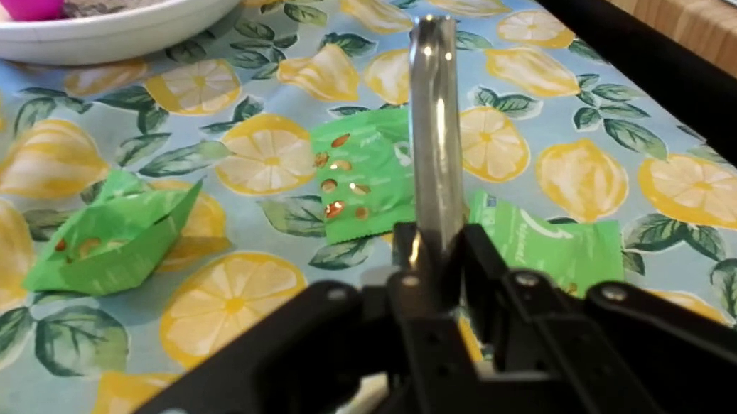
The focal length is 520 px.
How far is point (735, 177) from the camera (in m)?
0.367
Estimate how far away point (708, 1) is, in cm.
42.8
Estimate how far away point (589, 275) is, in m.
0.293
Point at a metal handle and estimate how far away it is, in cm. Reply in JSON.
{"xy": [434, 134], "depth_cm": 16.2}
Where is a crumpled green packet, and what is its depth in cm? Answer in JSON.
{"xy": [111, 237], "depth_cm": 28.5}
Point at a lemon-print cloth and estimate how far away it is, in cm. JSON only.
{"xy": [458, 3], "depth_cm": 55.3}
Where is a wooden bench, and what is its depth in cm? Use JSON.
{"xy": [679, 17], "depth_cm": 43.4}
